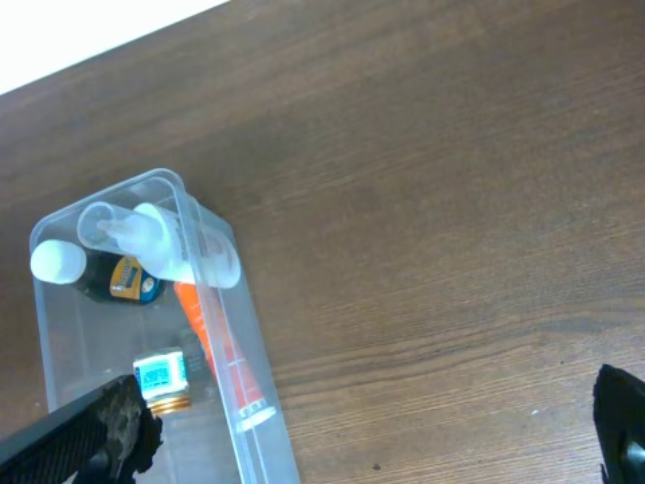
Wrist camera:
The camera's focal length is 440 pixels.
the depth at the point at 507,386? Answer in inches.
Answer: 12.7 in
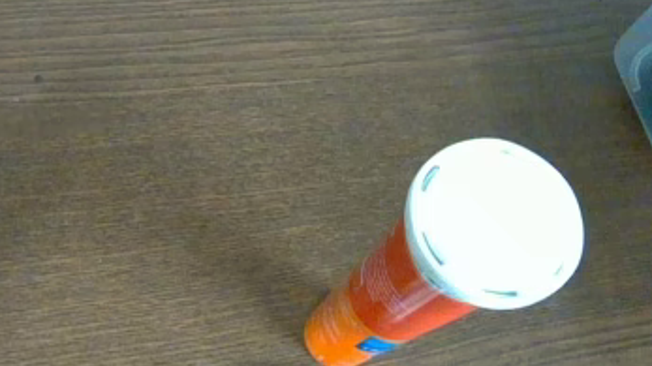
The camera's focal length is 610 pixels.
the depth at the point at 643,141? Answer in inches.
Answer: 12.3 in
